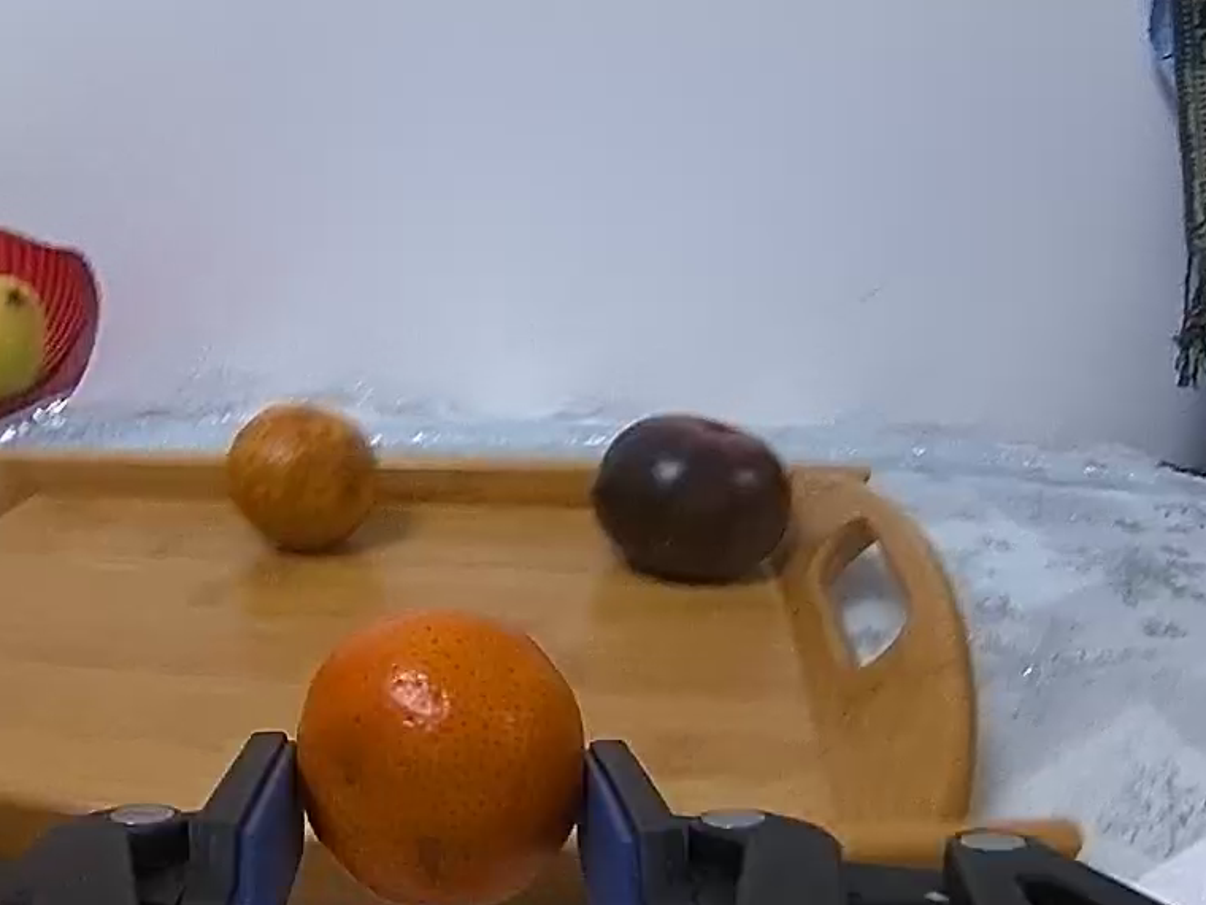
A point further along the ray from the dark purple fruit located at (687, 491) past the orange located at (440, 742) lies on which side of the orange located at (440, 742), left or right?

left

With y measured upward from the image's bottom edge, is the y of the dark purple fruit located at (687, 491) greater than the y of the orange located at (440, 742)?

yes

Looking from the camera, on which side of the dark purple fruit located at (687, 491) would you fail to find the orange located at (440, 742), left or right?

right

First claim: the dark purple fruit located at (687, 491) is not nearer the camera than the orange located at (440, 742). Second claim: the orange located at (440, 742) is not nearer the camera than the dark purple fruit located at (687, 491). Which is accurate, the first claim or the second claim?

the first claim

